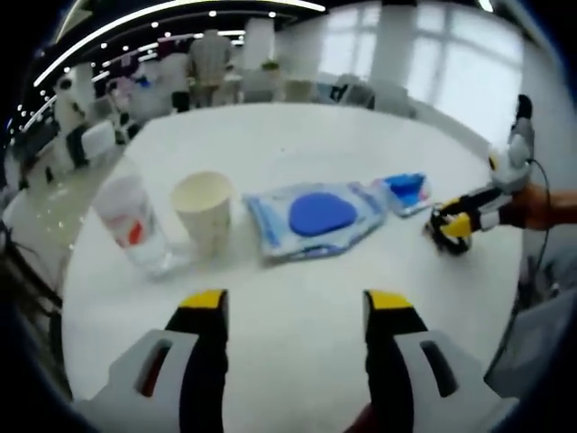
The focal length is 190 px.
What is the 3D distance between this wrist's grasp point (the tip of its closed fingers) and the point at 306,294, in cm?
8.4

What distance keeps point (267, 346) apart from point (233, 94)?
9.059ft

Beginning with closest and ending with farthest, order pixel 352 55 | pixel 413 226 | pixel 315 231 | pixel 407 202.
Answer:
pixel 315 231
pixel 413 226
pixel 407 202
pixel 352 55

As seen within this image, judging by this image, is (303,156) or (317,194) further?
(303,156)

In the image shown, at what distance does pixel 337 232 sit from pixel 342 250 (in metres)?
0.029

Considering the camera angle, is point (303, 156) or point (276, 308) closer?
point (276, 308)

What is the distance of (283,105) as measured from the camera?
32.78 inches

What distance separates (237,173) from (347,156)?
280 millimetres

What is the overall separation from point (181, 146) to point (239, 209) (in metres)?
0.320

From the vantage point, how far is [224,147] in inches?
17.13

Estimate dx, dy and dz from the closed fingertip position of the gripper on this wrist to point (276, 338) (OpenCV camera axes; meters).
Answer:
(-0.015, 0.072, 0.033)

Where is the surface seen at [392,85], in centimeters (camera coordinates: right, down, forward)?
(80.3, -104.9, 116.0)

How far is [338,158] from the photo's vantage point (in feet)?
1.478

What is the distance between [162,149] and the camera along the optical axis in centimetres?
41.8

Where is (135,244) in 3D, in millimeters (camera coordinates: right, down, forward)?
(-154, 31, 136)

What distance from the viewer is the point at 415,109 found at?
6.341 feet

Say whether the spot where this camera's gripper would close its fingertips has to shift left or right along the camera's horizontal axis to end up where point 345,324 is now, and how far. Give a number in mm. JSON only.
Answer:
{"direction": "right", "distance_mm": 57}

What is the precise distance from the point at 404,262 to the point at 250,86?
106.69 inches

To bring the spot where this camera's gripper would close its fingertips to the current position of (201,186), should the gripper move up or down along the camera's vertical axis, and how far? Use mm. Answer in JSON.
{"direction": "up", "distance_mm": 80}

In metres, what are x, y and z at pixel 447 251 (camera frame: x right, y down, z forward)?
(0.276, 0.069, 0.260)

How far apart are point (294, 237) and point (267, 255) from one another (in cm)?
4.2

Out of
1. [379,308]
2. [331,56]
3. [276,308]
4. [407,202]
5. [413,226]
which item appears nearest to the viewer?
[379,308]

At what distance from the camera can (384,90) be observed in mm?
1162

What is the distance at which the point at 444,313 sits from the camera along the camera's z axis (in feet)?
0.576

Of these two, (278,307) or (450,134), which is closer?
(278,307)

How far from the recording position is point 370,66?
2.347 meters

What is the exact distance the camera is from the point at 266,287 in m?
0.199
